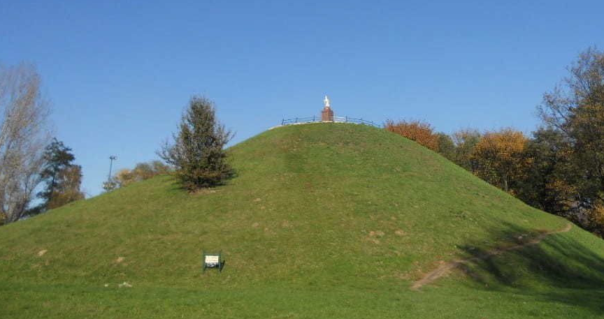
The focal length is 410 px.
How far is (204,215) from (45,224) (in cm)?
1330

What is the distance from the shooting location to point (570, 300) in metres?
19.6

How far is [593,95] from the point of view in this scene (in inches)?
1739

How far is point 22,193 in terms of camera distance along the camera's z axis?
210 ft

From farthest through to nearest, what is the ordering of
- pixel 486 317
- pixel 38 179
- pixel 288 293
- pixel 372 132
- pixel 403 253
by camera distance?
pixel 38 179
pixel 372 132
pixel 403 253
pixel 288 293
pixel 486 317

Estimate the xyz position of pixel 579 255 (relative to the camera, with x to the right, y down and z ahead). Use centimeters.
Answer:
(2092, 728, 3068)

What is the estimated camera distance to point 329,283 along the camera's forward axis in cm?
2345

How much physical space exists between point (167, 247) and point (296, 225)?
29.9 feet

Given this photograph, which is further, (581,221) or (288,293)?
(581,221)

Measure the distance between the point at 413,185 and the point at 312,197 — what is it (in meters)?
10.6

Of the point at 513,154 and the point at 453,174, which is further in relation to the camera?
the point at 513,154

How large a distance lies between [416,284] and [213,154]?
71.5ft

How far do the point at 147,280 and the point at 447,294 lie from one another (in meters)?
16.8

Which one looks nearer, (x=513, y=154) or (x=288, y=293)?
(x=288, y=293)

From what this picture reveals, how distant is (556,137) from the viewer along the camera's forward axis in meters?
61.5

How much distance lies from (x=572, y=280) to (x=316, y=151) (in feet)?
86.9

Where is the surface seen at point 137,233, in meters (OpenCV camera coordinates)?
(-11.94, 5.38, 30.16)

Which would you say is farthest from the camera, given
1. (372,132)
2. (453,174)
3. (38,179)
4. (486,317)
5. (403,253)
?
(38,179)

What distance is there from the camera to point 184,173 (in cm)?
3788

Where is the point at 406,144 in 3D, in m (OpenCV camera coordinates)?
(13.49, -1.98, 52.64)

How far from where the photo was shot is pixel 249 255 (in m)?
26.9

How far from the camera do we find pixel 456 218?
33.5 m

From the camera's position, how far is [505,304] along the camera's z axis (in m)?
18.6
